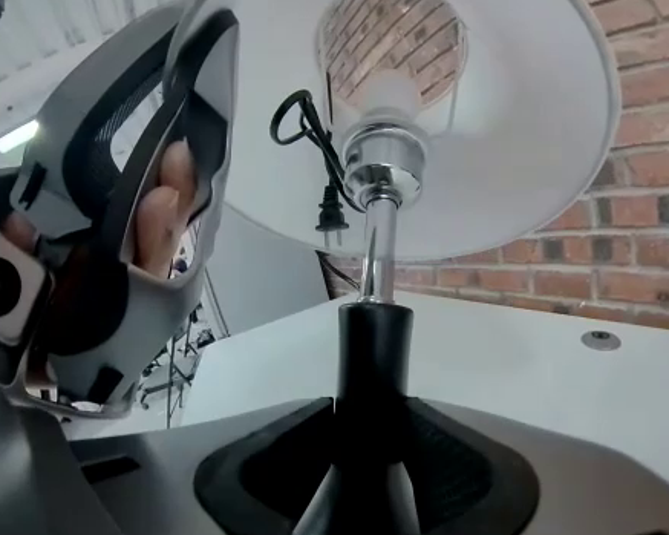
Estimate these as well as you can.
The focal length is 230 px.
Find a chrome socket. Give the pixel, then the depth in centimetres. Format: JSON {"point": [378, 183], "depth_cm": 11.3}
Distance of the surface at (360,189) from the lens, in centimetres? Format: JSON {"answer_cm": 11.7}
